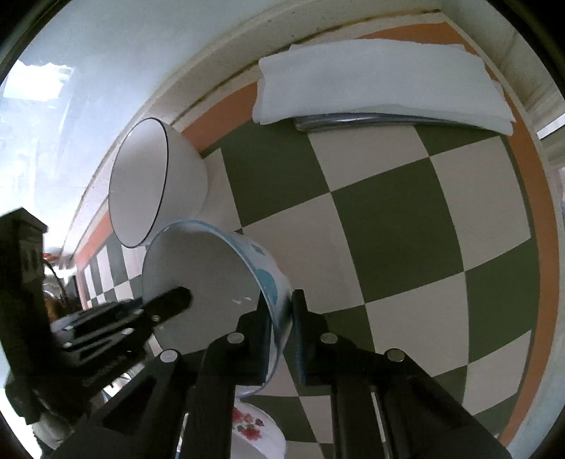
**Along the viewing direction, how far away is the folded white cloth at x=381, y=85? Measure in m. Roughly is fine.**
Roughly 0.11 m.

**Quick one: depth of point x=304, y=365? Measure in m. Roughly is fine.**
The camera is 0.07 m from point x=304, y=365.

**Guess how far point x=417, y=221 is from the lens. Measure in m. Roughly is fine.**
The camera is 0.12 m from point x=417, y=221.

